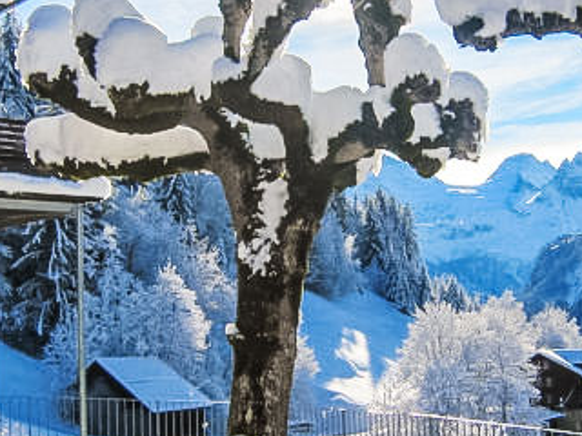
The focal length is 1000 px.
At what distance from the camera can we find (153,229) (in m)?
53.0

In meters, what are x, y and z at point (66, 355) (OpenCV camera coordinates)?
(-9.36, 5.75, 43.51)

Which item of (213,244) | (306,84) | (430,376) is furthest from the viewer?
(213,244)

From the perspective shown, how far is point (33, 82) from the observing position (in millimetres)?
10304

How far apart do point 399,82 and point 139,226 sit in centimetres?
4415

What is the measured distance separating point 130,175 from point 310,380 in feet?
130

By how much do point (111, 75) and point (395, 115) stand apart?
276 centimetres

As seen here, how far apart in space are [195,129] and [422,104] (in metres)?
2.65

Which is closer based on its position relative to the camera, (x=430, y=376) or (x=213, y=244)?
(x=430, y=376)

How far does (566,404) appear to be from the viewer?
5206 centimetres

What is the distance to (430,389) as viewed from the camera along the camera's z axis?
42994 millimetres

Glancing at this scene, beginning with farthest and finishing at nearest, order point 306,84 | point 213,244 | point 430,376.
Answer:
1. point 213,244
2. point 430,376
3. point 306,84

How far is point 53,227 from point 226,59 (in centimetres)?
3720

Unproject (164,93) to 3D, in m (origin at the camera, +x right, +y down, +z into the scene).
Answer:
(-1.23, -1.23, 10.03)

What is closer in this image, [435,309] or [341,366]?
[435,309]

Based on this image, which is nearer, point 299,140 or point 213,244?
point 299,140

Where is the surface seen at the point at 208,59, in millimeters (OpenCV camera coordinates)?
(-831, -1621, 10292)

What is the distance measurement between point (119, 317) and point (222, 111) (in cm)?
3563

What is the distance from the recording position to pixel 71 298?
45769 millimetres

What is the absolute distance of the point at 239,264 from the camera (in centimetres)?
1060

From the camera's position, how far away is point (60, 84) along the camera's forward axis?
10141 mm

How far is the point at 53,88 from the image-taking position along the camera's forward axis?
10157 mm

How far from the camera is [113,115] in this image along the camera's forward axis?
402 inches
